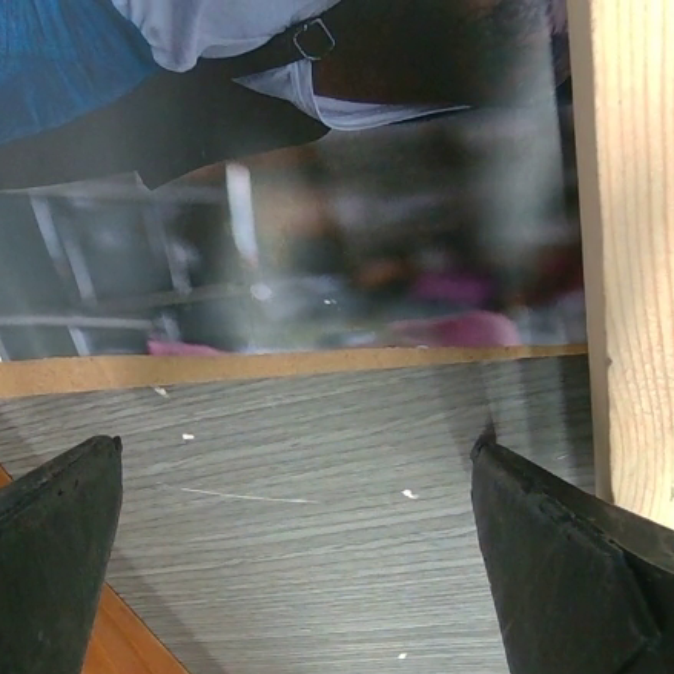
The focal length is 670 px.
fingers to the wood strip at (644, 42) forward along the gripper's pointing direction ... 0.9 centimetres
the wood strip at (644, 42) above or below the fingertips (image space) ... above
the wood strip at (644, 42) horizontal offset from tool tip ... right by 4.8 centimetres
